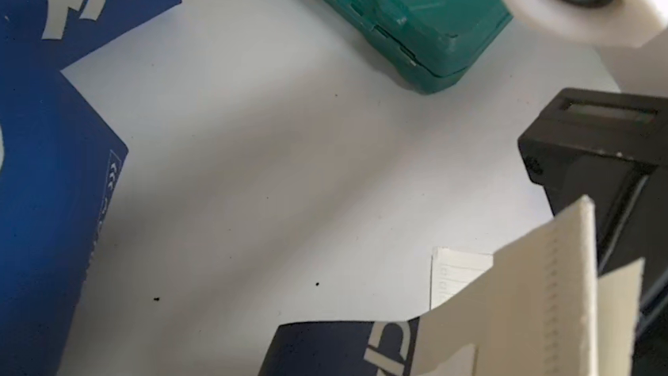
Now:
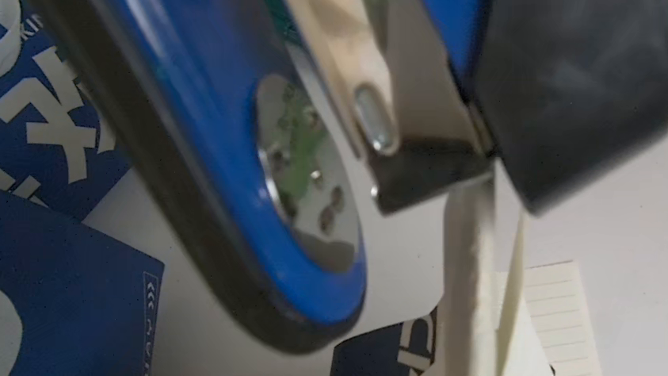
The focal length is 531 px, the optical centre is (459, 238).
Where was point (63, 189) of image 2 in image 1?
[35, 42]
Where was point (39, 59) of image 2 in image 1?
out of view
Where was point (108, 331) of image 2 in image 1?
[71, 195]
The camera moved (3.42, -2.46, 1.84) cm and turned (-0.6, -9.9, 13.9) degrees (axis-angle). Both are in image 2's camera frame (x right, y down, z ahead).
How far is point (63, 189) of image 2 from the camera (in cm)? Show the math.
Same point in image 1: (35, 42)
Lens distortion: small, but non-square pixels can throw off triangulation
Depth by eye ~ 31.8 cm
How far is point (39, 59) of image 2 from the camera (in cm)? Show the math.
Same point in image 1: out of view, so can't triangulate
Depth by eye ~ 28.7 cm
